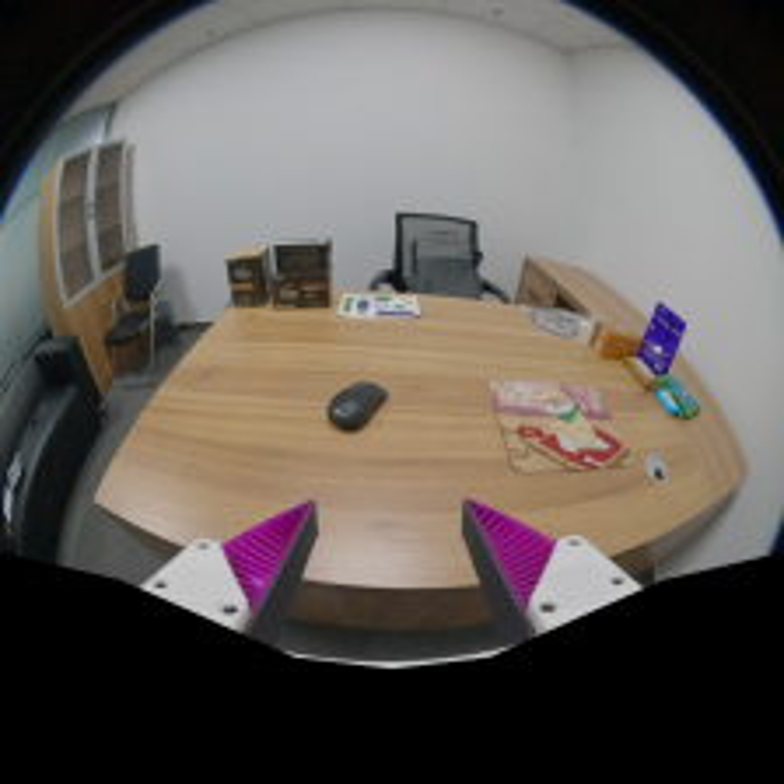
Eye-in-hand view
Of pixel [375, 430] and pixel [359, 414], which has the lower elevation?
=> pixel [375, 430]
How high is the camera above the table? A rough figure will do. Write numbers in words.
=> thirty-three centimetres
